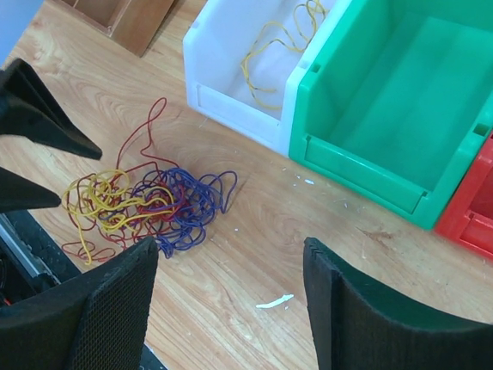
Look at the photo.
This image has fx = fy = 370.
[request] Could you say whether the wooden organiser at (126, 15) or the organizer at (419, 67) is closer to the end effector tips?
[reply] The organizer
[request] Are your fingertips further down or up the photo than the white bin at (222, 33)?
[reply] Down
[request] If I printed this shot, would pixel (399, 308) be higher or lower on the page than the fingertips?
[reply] Lower
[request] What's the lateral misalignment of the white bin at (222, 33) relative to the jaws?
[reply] Left by 1.6 cm
